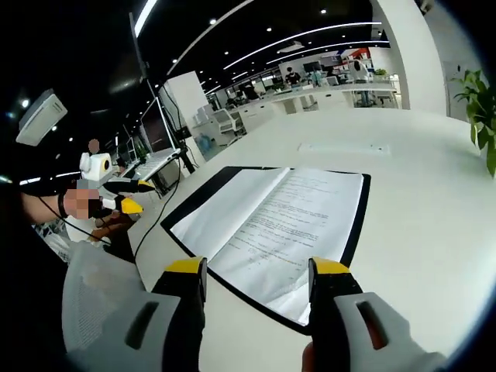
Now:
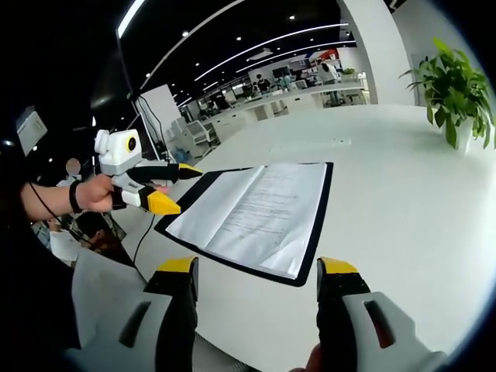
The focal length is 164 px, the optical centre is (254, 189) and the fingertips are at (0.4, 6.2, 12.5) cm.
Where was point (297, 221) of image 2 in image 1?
[323, 250]
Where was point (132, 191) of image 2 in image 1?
[109, 199]
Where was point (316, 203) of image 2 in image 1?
[348, 227]
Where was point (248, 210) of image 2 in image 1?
[264, 225]
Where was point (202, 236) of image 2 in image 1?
[207, 248]
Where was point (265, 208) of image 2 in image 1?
[285, 225]
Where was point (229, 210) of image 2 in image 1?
[242, 220]
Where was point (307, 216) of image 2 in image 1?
[335, 244]
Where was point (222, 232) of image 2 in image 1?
[229, 249]
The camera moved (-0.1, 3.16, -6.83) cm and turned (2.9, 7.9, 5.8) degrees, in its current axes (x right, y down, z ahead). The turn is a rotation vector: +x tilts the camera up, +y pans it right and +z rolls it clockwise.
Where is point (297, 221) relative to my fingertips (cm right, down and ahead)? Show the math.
In image 1: (323, 250)
Lens distortion: too large to triangulate
Estimated depth: about 27.2 cm
Right of the camera: about 7.5 cm
Down from the camera: about 5.5 cm
From the fingertips = (right, down, depth) - fingertips = (7.5, 5.5, 27.2) - (0.4, 6.2, 12.5) = (7.1, -0.7, 14.7) cm
Is that point where the fingertips would close? no
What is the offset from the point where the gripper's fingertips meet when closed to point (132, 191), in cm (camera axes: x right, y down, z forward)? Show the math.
In image 1: (109, 199)
Lens distortion: too large to triangulate
Estimated depth: about 18.0 cm
Right of the camera: about -16.9 cm
Down from the camera: about 0.3 cm
From the fingertips = (right, down, depth) - fingertips = (-16.9, 0.3, 18.0) - (0.4, 6.2, 12.5) = (-17.3, -5.9, 5.5) cm
Is that point where the fingertips would close? no
